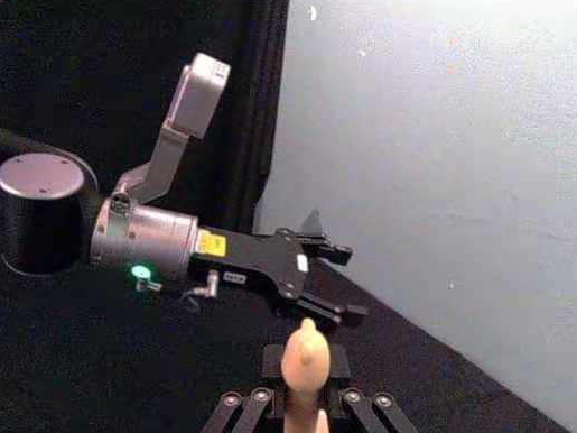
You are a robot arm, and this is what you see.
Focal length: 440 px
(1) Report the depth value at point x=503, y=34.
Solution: 523 millimetres
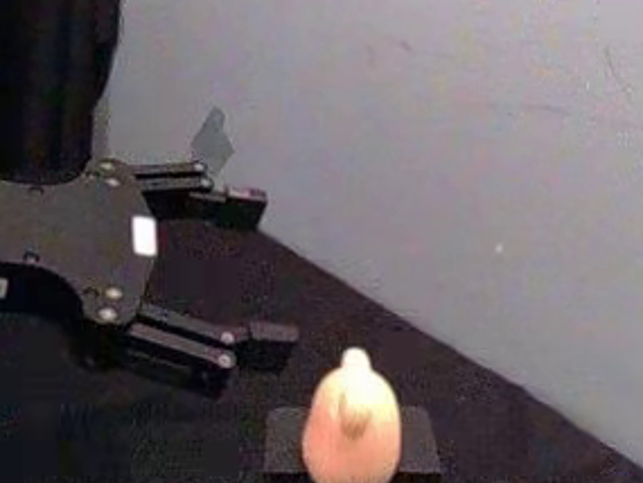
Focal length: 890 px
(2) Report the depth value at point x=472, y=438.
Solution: 485 millimetres
